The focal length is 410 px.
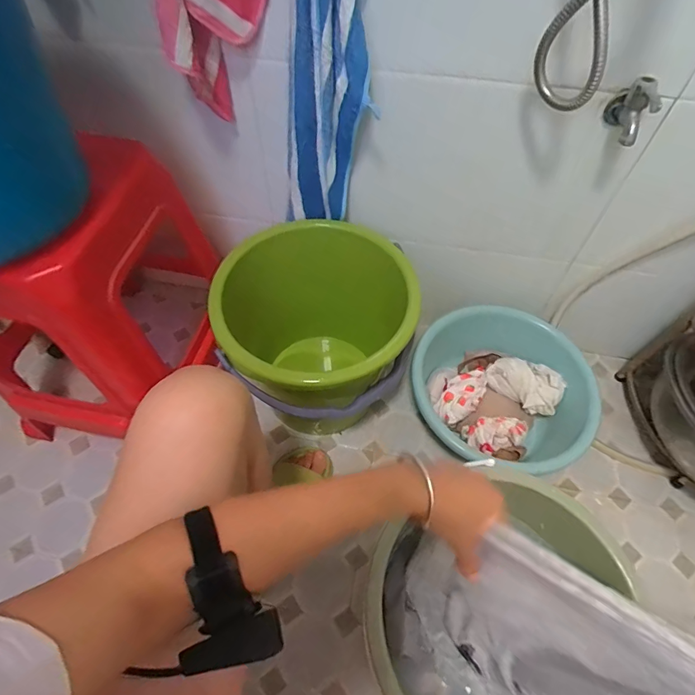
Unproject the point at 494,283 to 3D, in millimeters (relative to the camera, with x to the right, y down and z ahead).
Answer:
(309, -135, 872)

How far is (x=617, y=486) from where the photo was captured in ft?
2.648

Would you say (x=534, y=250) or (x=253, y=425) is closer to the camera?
(x=253, y=425)

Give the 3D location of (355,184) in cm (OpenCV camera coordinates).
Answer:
(1.4, -29.4, 74.4)

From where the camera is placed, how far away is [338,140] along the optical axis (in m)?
0.652

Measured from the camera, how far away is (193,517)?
0.339 meters

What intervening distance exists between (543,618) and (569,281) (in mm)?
628

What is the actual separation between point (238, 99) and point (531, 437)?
82.7 cm

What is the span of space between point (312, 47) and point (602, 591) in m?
0.663

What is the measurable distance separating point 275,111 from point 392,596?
29.13 inches

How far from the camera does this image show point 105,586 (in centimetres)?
25.9

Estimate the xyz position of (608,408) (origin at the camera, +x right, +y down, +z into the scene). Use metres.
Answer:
(0.573, 0.133, 0.909)

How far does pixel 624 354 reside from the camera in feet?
3.169

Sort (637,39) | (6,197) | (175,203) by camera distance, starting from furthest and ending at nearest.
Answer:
(175,203)
(637,39)
(6,197)

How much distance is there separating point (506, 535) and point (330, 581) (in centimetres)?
45.7

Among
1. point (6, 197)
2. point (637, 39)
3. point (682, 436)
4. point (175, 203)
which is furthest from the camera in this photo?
point (682, 436)

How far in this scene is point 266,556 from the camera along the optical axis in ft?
1.037

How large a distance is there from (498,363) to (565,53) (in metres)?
0.536

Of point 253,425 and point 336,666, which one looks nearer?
point 253,425

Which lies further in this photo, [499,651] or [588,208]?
[588,208]

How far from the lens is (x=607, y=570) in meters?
0.593

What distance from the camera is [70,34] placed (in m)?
0.596

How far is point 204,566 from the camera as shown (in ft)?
0.981
